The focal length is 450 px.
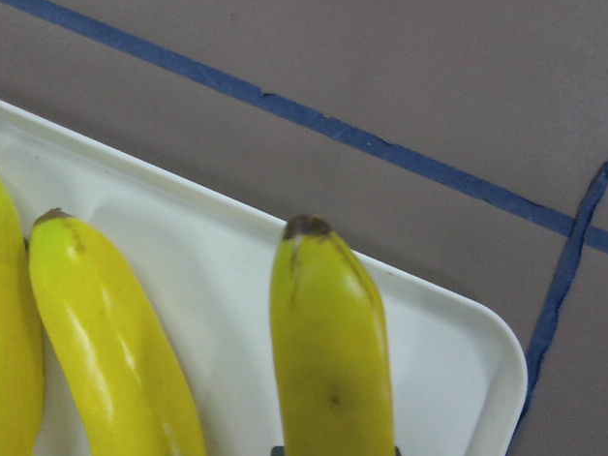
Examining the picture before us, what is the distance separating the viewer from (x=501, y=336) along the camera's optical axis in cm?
20.0

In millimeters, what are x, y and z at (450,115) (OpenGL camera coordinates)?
(71, 55, -219)

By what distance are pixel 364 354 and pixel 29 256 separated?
5.66 inches

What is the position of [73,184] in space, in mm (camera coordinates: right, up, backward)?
(-109, 21, -214)

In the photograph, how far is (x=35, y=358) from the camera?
0.195 metres

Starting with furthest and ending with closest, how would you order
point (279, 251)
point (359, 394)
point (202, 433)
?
point (202, 433) → point (279, 251) → point (359, 394)

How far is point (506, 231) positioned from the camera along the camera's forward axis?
0.702ft

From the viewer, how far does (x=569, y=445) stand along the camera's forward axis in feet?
0.672

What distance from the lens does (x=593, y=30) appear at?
22.4 cm

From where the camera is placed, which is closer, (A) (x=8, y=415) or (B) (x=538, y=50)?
(A) (x=8, y=415)

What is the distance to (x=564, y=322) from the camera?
210 mm

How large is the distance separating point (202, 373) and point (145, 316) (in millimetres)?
39

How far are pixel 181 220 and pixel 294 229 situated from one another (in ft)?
0.210

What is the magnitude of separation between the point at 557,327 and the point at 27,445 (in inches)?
9.51

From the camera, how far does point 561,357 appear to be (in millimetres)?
209

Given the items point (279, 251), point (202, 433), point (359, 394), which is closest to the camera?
point (359, 394)

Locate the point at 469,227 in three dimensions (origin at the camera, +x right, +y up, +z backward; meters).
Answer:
(0.078, 0.000, -0.214)

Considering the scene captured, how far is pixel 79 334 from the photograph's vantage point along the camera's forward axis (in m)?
0.178

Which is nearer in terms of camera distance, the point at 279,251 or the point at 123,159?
the point at 279,251

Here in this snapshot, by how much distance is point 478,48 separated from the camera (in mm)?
222

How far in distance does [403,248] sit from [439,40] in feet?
0.343

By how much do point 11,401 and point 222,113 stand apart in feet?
0.504

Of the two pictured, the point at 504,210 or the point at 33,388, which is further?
the point at 504,210
